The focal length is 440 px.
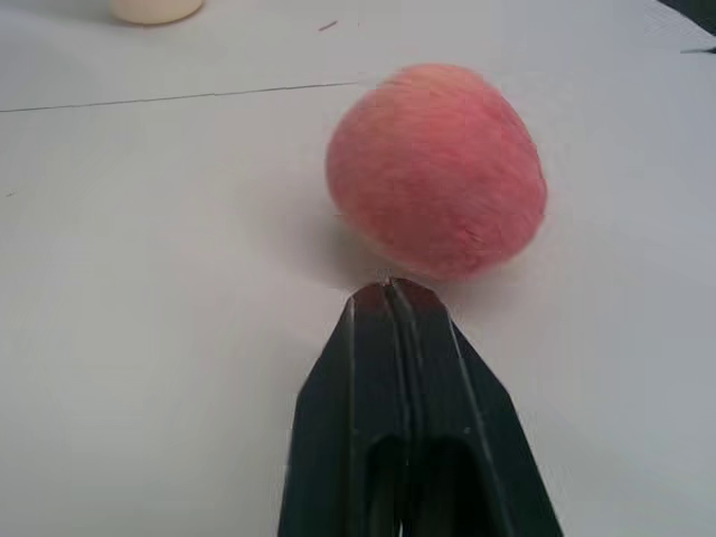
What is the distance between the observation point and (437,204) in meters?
0.12

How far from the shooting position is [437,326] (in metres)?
0.07

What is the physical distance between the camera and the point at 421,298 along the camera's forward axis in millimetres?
80

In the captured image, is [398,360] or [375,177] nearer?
[398,360]

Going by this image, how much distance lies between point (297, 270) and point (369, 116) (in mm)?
60

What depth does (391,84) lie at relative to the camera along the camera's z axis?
0.406ft

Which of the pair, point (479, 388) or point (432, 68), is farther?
point (432, 68)

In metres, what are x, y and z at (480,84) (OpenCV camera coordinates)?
(0.037, -0.052, 0.125)

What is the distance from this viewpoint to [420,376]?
0.06 m

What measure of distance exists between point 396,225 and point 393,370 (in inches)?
2.57

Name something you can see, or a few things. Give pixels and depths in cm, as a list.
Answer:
- pink peach (436, 168): 11.4 cm

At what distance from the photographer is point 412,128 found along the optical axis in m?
0.12

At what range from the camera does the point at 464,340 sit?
0.07m

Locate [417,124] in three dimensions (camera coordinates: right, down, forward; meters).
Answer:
(0.018, -0.037, 0.116)

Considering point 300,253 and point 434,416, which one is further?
point 300,253

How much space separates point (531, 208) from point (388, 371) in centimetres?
8.1

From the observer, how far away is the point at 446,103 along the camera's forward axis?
4.63 inches
